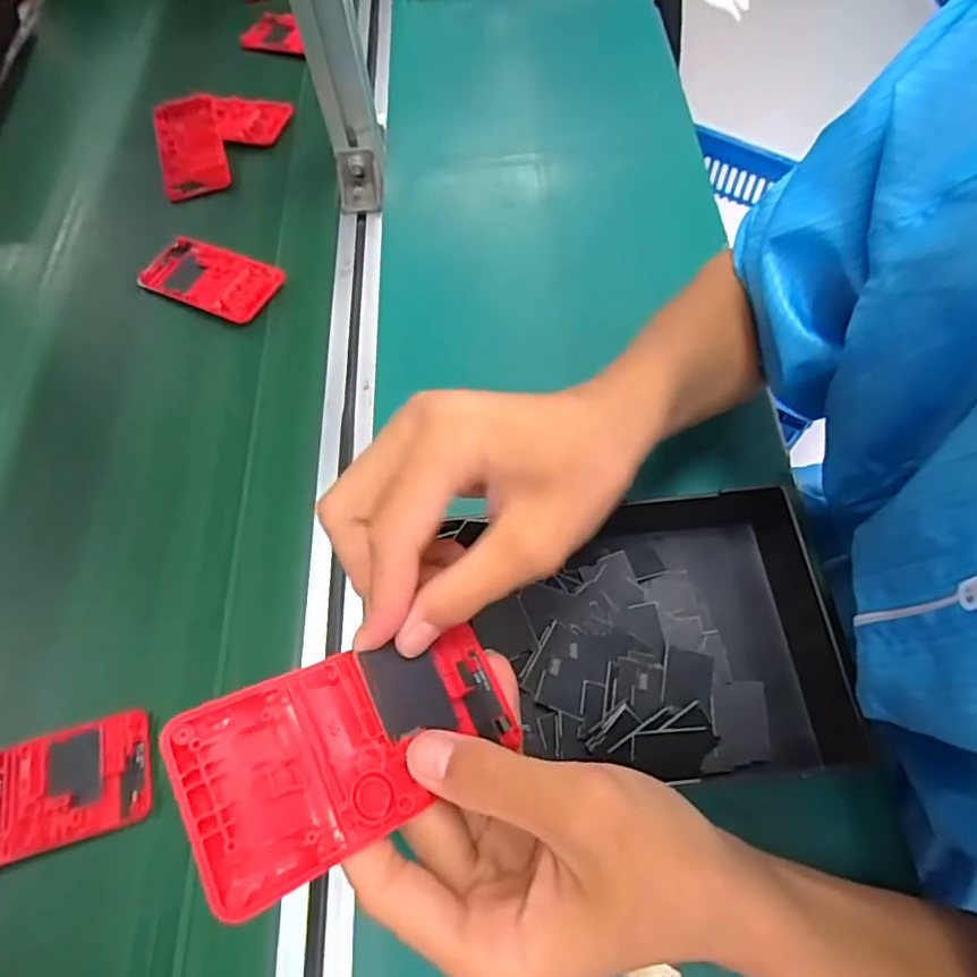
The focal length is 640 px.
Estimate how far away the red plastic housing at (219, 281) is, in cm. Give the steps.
Edges: (153, 257), (271, 300)
True size ~ 10.8 cm
Size in the image = sqrt((271 - 153)**2 + (300 - 257)**2) = 126 px
Depth = focal length * true size / size in the image = 640 * 10.8 / 126 = 54.9 cm
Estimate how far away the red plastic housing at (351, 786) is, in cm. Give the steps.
Edges: (187, 836), (503, 692)
True size ~ 12.3 cm
Size in the image = sqrt((503 - 187)**2 + (836 - 692)**2) = 347 px
Depth = focal length * true size / size in the image = 640 * 12.3 / 347 = 22.7 cm
